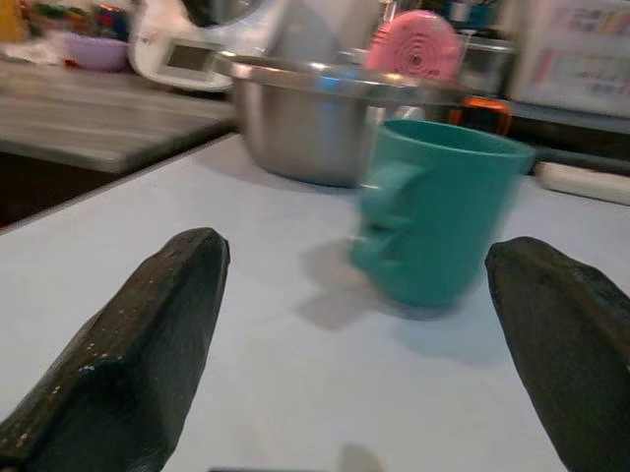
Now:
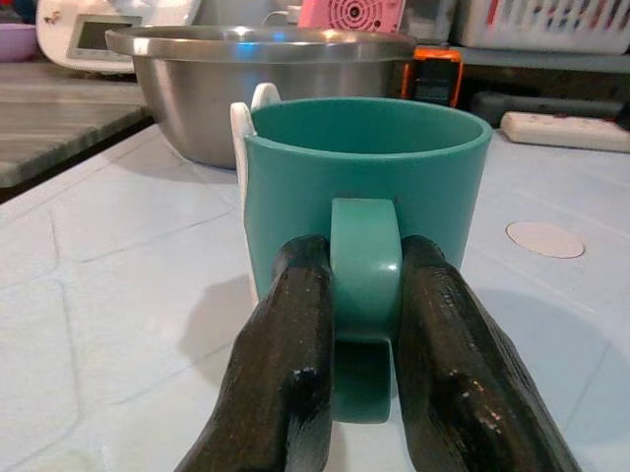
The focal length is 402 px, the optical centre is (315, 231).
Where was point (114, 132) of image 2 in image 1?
[193, 139]
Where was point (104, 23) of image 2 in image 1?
[191, 47]
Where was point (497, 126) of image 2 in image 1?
[535, 174]
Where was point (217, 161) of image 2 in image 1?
[286, 172]
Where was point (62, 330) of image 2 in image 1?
hidden
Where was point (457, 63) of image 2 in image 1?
[505, 114]
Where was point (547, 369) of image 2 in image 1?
hidden
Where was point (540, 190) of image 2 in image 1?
[569, 232]
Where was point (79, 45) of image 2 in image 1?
[168, 64]
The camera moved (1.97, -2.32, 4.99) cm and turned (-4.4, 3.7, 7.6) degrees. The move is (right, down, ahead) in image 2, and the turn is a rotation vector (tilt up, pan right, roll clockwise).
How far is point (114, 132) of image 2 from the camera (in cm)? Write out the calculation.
Same point in image 1: (193, 139)
Lens distortion: small
Corrected for the turn = (193, 139) rotated by (4.4, -3.7, -7.6) degrees = (148, 123)
Disparity in x = 148 - 114 = 34 px
Pixels from centre = 148 - 315 = -167 px
Depth = (focal length * move right - pixels from centre * move ahead) / disparity = (402 * 1.97 - (-167) * 4.99) / 34 = (791.94 - (-833.33)) / 34 = 1625.27 / 34 = 47.8 cm
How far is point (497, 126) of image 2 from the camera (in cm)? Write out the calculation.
Same point in image 1: (535, 174)
Lens distortion: small
Corrected for the turn = (535, 174) rotated by (4.4, -3.7, -7.6) degrees = (494, 118)
Disparity in y = 118 - 126 = -8 px, too small to triangulate
Depth by eye ~ 49.2 cm
